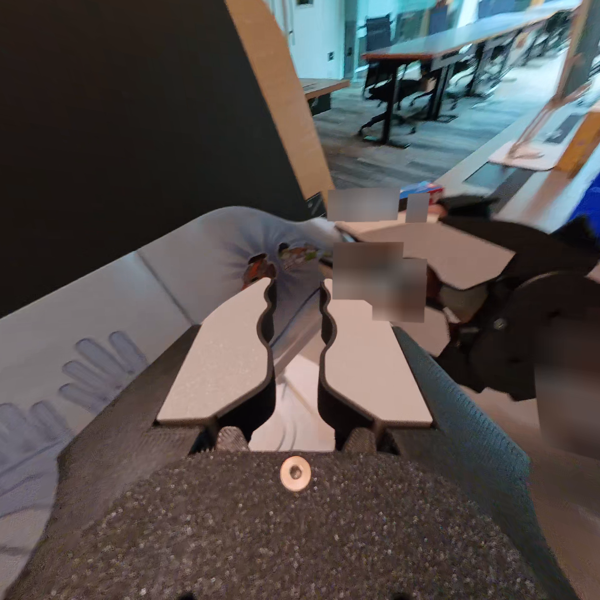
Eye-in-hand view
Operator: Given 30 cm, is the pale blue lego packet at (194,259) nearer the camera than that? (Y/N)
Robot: Y
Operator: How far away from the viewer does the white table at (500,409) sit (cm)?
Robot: 30.8 cm
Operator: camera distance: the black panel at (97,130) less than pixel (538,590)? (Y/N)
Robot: N
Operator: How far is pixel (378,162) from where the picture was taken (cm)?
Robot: 261.0 cm
